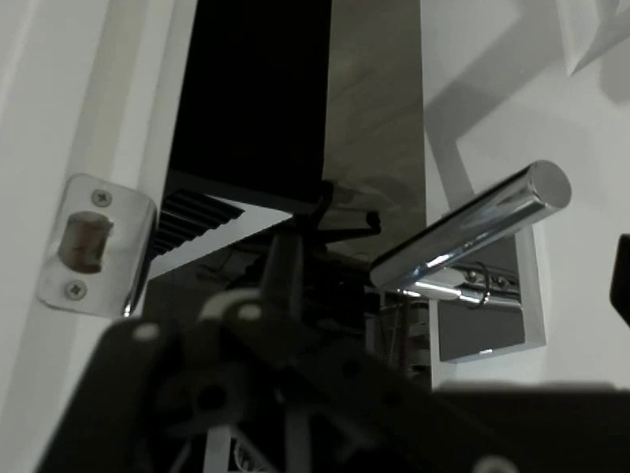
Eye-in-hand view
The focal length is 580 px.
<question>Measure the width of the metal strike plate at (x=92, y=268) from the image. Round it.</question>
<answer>4 cm</answer>
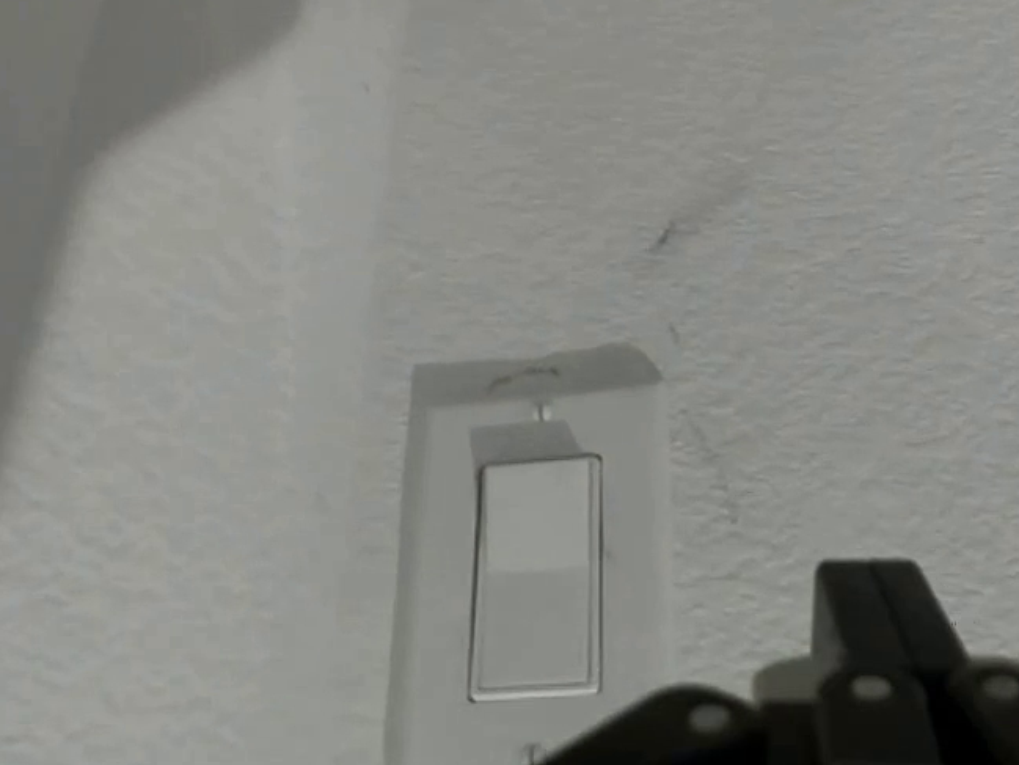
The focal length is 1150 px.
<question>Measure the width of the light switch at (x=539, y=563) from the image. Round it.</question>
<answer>3 cm</answer>
